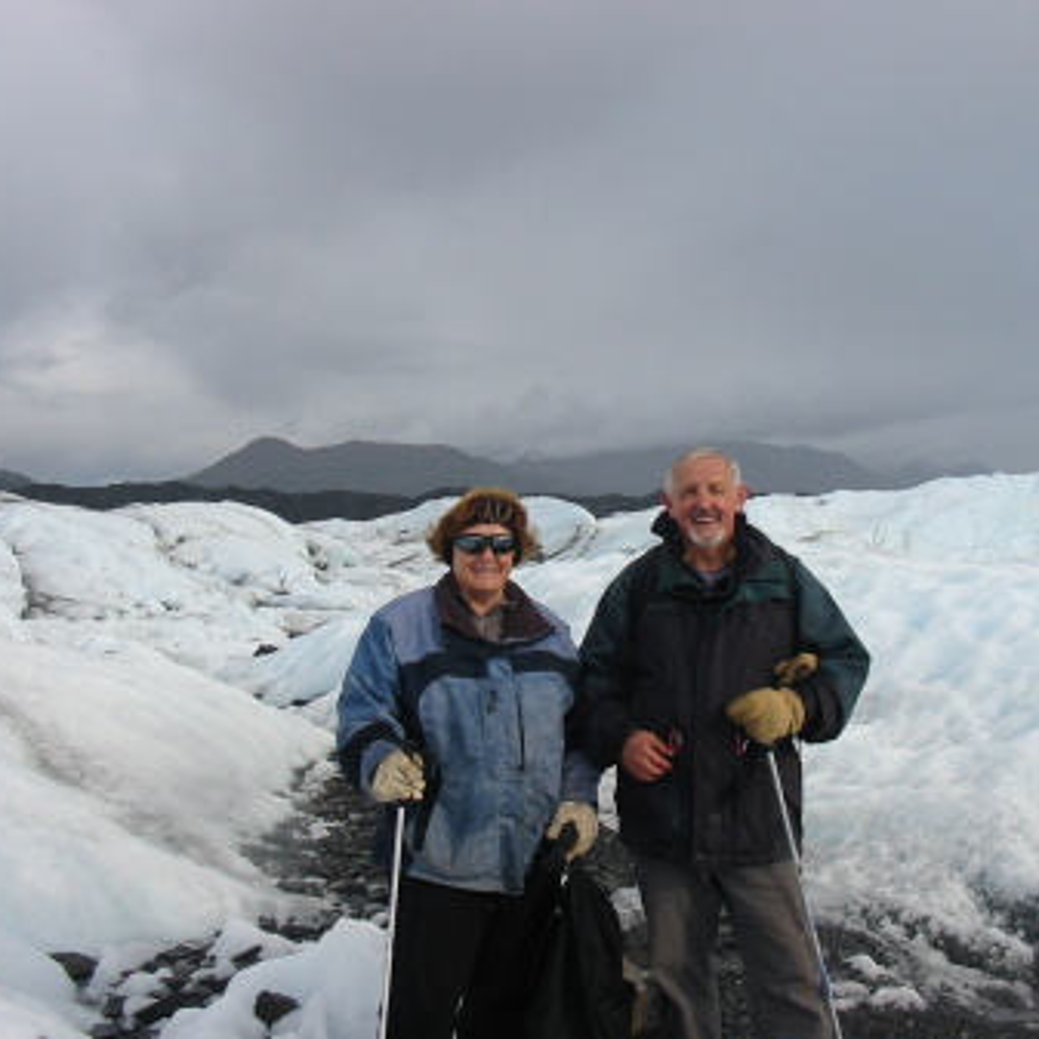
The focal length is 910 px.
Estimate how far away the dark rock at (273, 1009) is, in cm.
469.5
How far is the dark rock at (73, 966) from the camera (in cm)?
531.2
